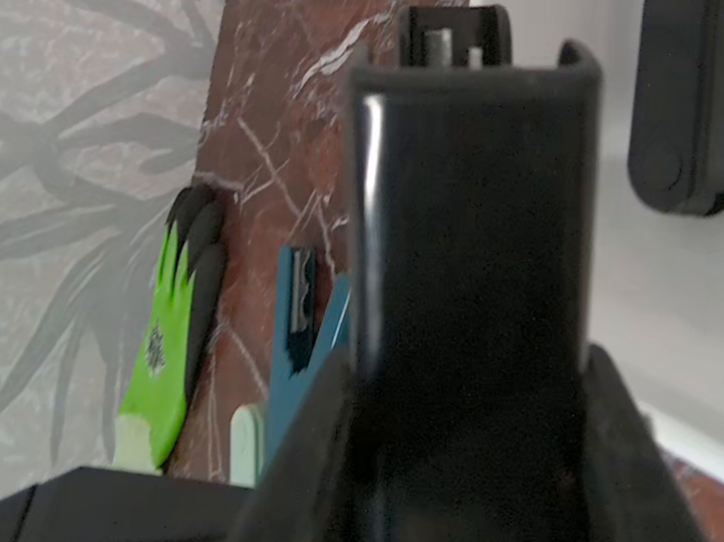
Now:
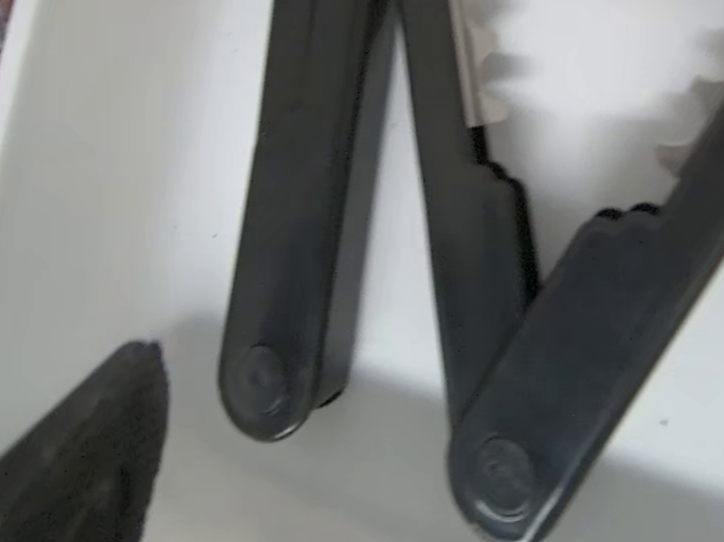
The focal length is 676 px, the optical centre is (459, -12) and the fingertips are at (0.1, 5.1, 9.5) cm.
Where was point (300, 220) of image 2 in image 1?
[681, 18]
